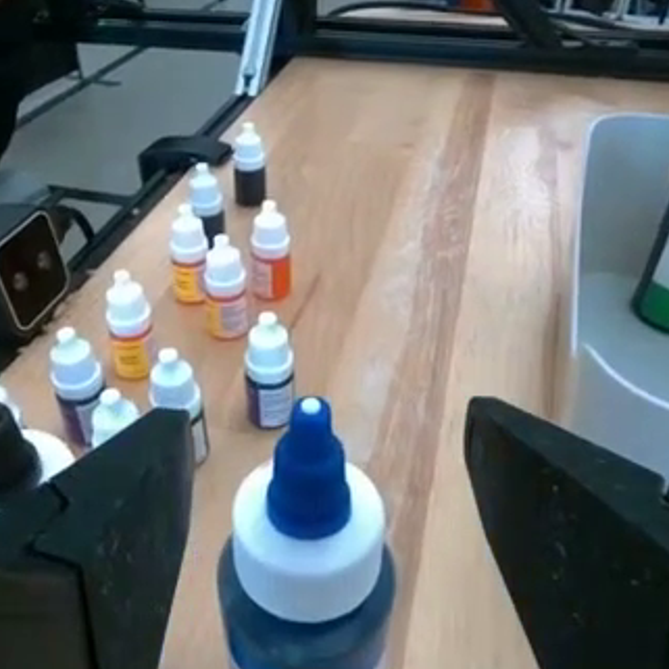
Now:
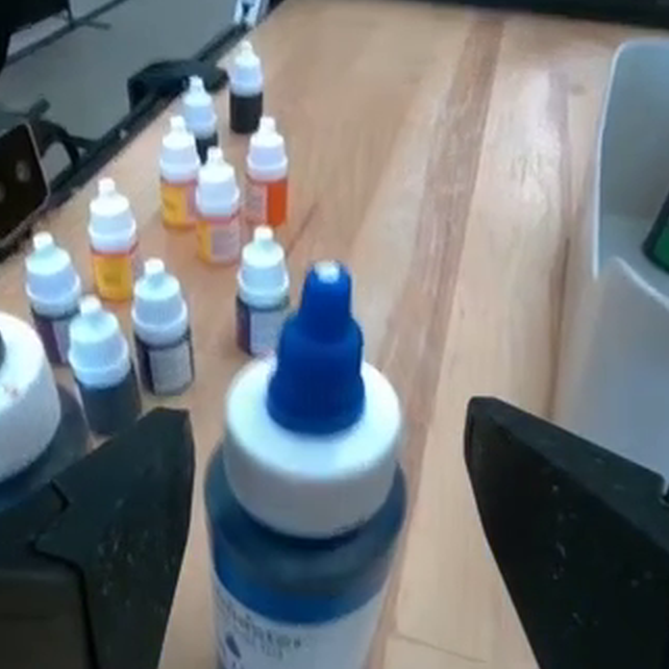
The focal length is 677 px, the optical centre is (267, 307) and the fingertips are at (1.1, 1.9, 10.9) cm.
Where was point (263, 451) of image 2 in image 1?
[265, 552]
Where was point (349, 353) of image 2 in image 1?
[332, 470]
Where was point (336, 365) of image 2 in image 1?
[323, 481]
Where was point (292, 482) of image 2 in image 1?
[292, 579]
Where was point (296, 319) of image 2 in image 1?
[289, 443]
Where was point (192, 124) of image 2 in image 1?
[199, 205]
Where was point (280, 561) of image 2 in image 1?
[286, 646]
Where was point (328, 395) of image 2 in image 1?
[317, 506]
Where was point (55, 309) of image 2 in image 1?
[77, 394]
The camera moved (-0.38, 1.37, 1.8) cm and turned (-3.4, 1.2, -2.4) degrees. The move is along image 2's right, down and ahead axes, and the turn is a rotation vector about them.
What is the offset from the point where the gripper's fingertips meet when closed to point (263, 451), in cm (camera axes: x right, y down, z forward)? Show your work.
Match in image 1: (265, 552)
Lens distortion: small
With the camera's turn undone = (265, 552) rotated by (3.4, -1.2, 2.4) degrees = (242, 507)
Parallax in y = 507 - 451 = 56 px
Pixels from centre = 507 - 307 = 200 px
Depth = (focal length * move down - pixels from centre * move ahead) / parallax = (677 * 1.37 - 200 * 1.8) / 56 = (927.49 - 360) / 56 = 567.49 / 56 = 10.1 cm
Right of the camera = (x - centre x) * depth / focal length = (263 - 267) * 10.1 / 677 = -0.1 cm
Down from the camera = (y - centre y) * depth / focal length = (451 - 307) * 10.1 / 677 = 2.1 cm
From the fingertips = (right, down, depth) - fingertips = (-0.1, 2.1, 10.1) - (1.1, 1.9, 10.9) = (-1.2, 0.2, -0.8) cm
Would the fingertips close on that exact spot? yes
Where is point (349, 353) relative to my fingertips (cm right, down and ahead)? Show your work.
Match in image 1: (332, 470)
Lens distortion: small
With the camera's turn undone = (332, 470) rotated by (3.4, -1.2, 2.4) degrees = (311, 430)
Parallax in y = 430 - 353 = 77 px
Pixels from centre = 430 - 307 = 123 px
Depth = (focal length * move down - pixels from centre * move ahead) / parallax = (677 * 1.37 - 123 * 1.8) / 77 = (927.49 - 221.4) / 77 = 706.09 / 77 = 9.2 cm
Right of the camera = (x - centre x) * depth / focal length = (349 - 267) * 9.2 / 677 = 1.1 cm
Down from the camera = (y - centre y) * depth / focal length = (353 - 307) * 9.2 / 677 = 0.6 cm
From the fingertips = (right, down, depth) - fingertips = (1.1, 0.6, 9.2) - (1.1, 1.9, 10.9) = (0.0, -1.3, -1.7) cm
Would the fingertips close on that exact spot? maybe
